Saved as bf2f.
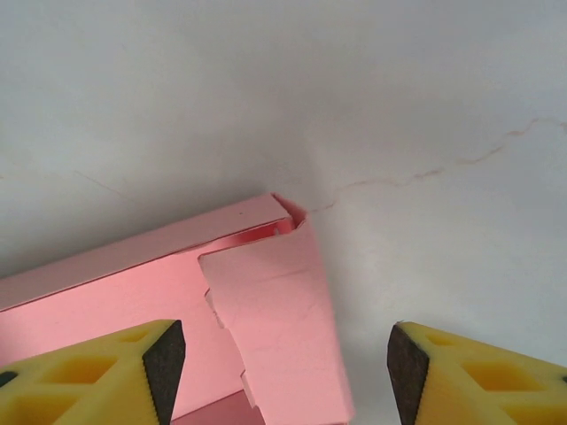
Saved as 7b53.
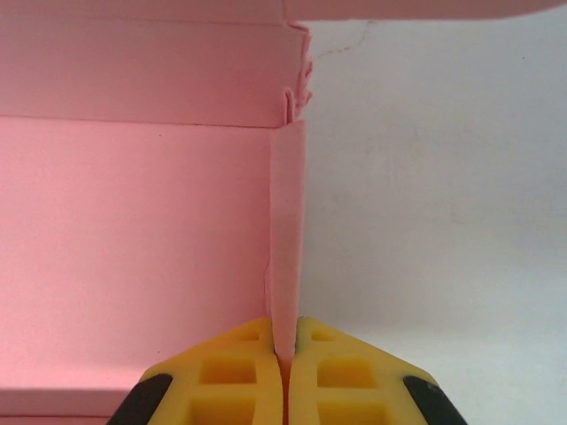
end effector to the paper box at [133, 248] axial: 2.9cm.
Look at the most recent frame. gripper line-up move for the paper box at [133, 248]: 5.1cm to the left, 0.9cm up.
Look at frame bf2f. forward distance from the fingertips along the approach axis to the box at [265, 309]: 3.2cm.
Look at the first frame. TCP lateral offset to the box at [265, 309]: 0.8cm to the left.
